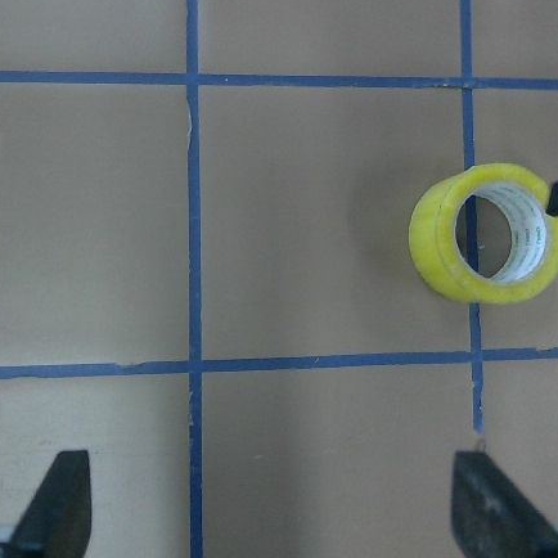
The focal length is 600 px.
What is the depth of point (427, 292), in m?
0.513
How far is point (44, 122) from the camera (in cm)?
49.0
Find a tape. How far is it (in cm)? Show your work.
Location: (513, 188)
Endpoints: (487, 165), (487, 302)
Apparent size = 302 − 165 = 137 px
True size ≈ 10.9 cm
Depth = focal length × true size / apparent size = 600 × 10.9 / 137 = 47.7 cm
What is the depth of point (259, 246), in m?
0.500
